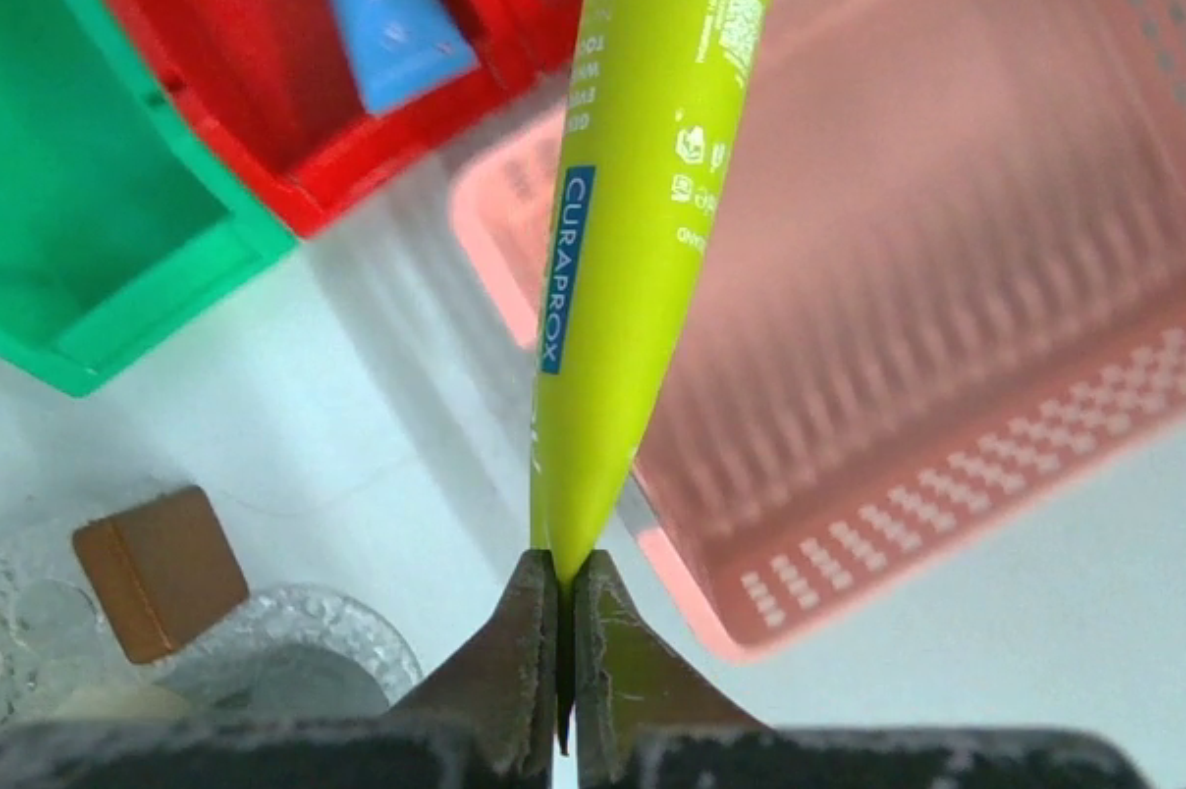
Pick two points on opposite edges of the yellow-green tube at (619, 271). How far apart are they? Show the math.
Actual size ≈ 2.2 cm
Edge pixels: (553, 255), (692, 289)
Size in pixels = √((692 − 553)² + (289 − 255)²) = 143 px
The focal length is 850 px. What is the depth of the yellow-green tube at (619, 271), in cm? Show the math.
Distance = focal length × actual size ÷ size in pixels = 850 × 2.2 ÷ 143 = 13.1 cm
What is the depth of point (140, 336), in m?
0.35
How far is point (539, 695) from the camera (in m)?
0.08
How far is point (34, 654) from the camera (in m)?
0.34
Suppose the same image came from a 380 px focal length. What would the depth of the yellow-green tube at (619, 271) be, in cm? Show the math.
Distance = focal length × actual size ÷ size in pixels = 380 × 2.2 ÷ 143 = 5.8 cm
